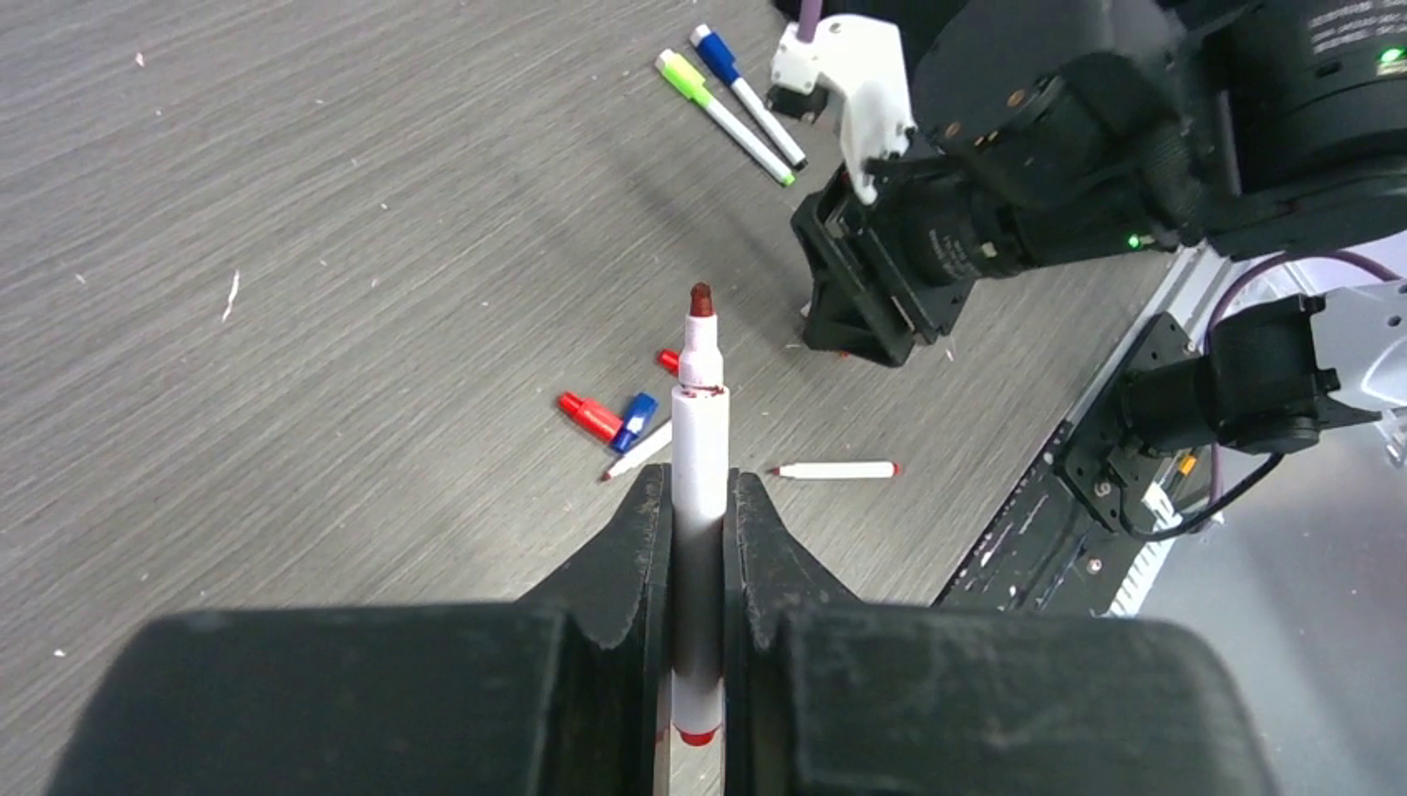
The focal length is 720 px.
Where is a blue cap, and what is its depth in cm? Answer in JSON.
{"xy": [637, 415], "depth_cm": 37.9}
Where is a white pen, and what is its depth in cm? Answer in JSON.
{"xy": [710, 45], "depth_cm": 45.6}
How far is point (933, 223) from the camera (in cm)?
31.7
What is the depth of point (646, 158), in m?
0.43
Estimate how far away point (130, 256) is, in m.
0.32
